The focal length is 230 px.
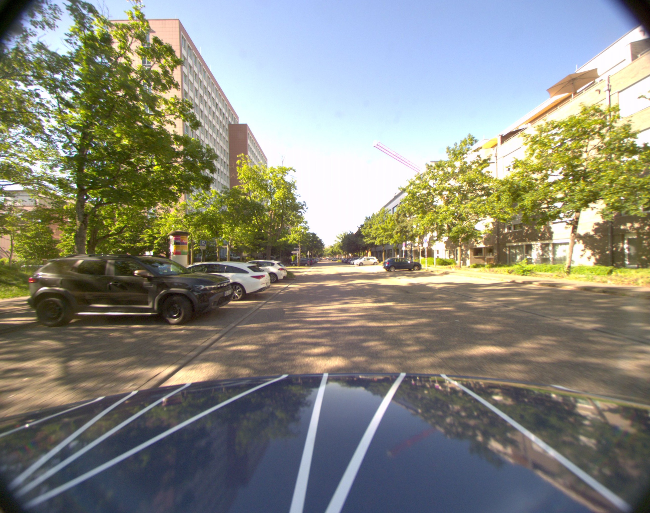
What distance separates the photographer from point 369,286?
12.6 metres

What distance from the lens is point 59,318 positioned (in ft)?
16.6

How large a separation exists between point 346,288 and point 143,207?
389 inches

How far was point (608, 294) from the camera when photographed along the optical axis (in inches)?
312

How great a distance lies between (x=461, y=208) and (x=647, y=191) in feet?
39.1

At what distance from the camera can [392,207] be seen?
5948 cm

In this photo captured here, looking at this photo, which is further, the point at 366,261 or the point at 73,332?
the point at 366,261

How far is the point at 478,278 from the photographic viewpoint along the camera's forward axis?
14608 millimetres

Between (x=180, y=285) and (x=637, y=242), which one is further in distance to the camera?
(x=637, y=242)

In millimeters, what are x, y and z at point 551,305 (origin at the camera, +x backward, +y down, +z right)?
(-7111, 1458, 7009)

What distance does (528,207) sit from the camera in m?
11.5

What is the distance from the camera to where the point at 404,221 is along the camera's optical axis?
3188 cm

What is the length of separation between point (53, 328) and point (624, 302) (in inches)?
608

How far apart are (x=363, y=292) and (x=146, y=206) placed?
1018 cm

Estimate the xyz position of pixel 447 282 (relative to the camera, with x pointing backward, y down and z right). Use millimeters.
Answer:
(-13688, 1398, 7258)

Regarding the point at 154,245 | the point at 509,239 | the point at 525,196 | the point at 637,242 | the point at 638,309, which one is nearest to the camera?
the point at 638,309

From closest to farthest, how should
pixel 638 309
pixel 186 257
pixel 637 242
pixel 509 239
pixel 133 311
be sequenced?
pixel 133 311
pixel 638 309
pixel 637 242
pixel 186 257
pixel 509 239

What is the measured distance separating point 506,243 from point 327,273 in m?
17.7

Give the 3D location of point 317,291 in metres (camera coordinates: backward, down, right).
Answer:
(-11.47, 1.63, -0.43)

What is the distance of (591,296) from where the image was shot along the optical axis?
811 cm

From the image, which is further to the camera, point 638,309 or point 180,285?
point 638,309

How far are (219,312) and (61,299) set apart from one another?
3283mm

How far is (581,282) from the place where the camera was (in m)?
10.6
